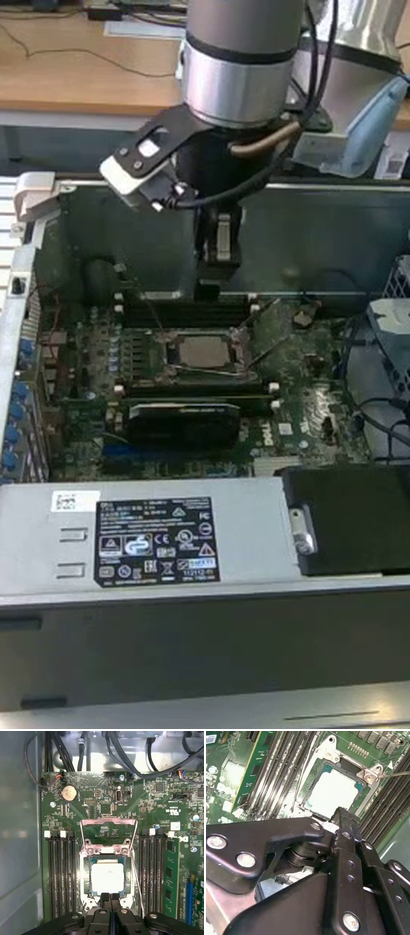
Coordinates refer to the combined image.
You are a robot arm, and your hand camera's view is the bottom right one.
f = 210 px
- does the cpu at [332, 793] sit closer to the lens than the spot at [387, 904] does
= No
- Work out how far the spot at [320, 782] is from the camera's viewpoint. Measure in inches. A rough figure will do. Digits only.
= 8
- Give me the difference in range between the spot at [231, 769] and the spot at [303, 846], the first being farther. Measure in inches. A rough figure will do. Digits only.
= 4
